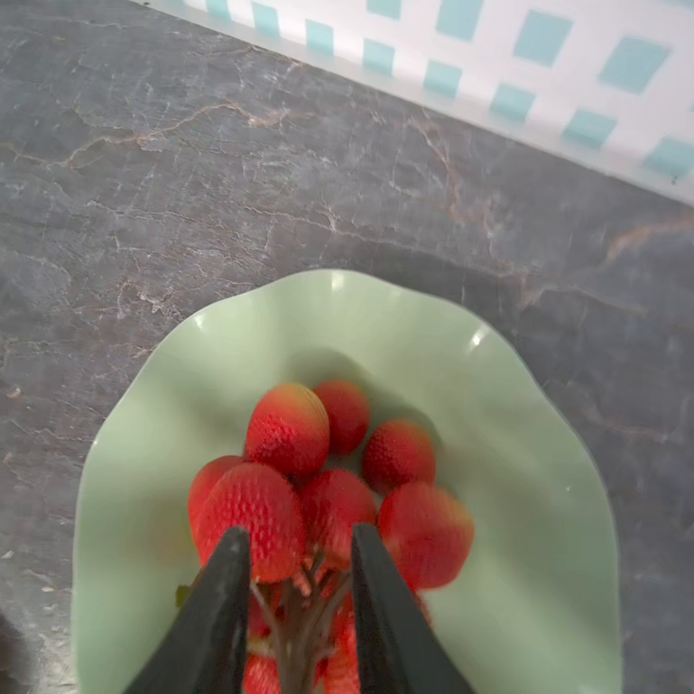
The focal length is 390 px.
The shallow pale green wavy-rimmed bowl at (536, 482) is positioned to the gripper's right.
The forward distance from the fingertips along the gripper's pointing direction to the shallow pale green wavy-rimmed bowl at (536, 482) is 2.7 inches.
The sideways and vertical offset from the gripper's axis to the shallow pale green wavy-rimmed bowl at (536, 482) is 4.2 inches to the right and 1.8 inches down.
